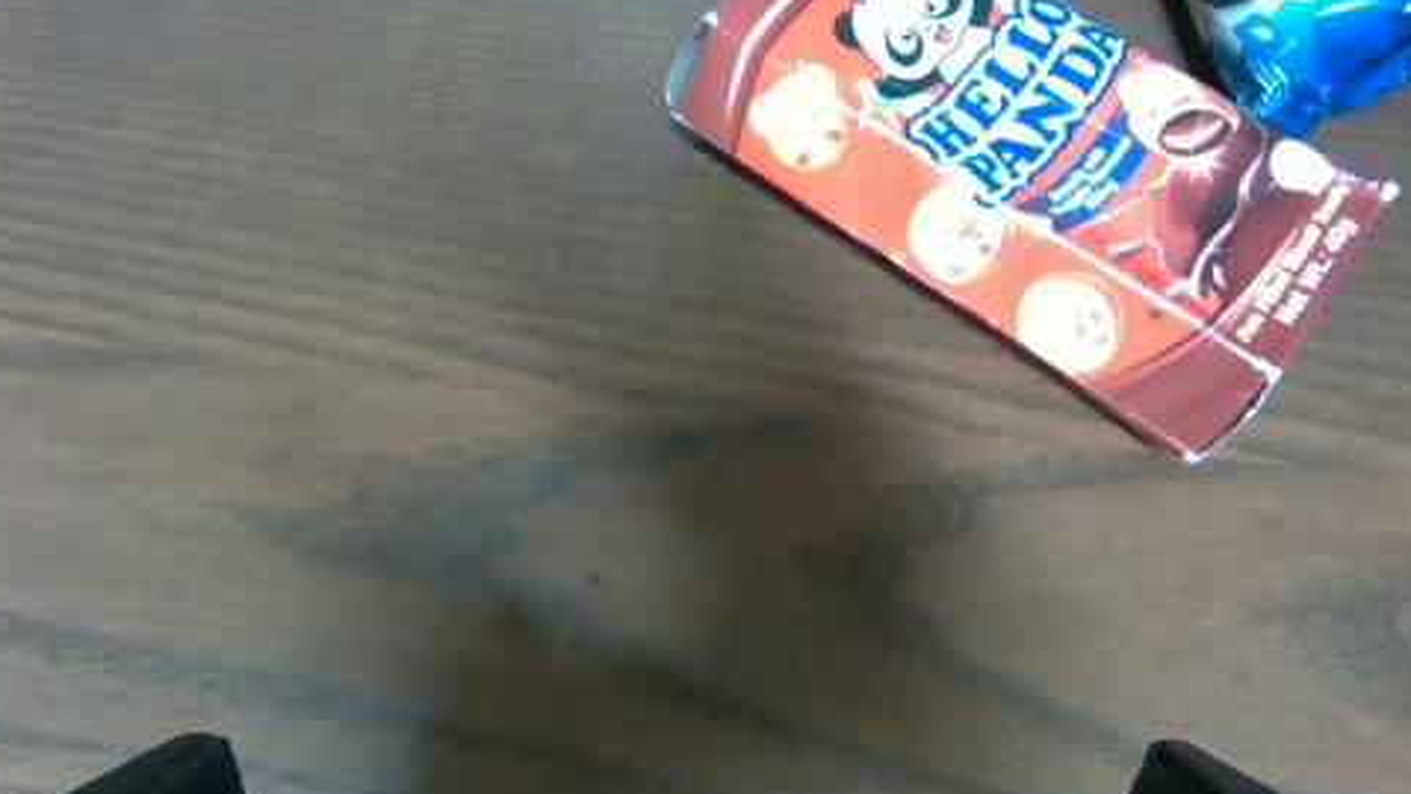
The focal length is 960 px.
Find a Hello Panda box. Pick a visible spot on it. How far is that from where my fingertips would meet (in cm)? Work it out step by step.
Where the fingertips would meet: at (669, 791), depth ~ 9.5 cm
Hello Panda box: at (1067, 184), depth ~ 19.8 cm
Ahead = object depth - fingertip depth = 19.8 - 9.5 = 10.3 cm
Right of the fingertips ~ 8.1 cm
Down from the fingertips ~ -8.9 cm
Distance = sqrt(ahead**2 + right**2 + down**2) = sqrt(10.3**2 + 8.1**2 + (-8.9)**2) = 15.8 cm
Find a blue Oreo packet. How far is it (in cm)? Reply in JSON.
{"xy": [1323, 22], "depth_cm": 22.3}
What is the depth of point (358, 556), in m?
0.202
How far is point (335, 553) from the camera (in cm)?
20.2
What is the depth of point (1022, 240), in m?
0.197
